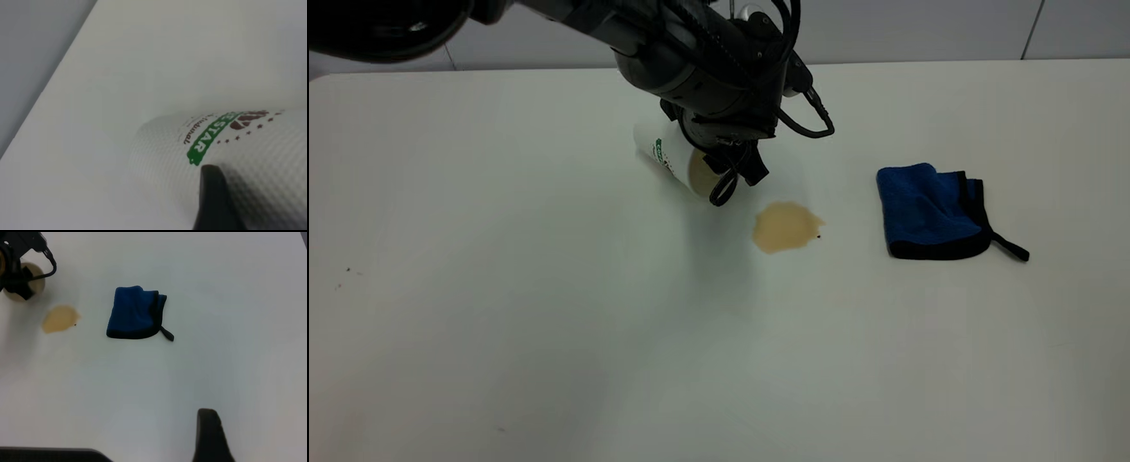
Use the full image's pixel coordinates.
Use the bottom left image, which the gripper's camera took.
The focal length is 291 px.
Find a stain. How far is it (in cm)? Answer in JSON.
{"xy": [60, 318], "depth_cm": 60.2}
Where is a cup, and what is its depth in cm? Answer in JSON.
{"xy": [36, 285], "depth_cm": 59.8}
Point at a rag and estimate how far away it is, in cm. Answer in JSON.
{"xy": [135, 311], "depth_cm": 59.0}
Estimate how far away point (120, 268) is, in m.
0.671
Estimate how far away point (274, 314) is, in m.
0.582
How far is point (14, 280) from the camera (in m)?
0.544
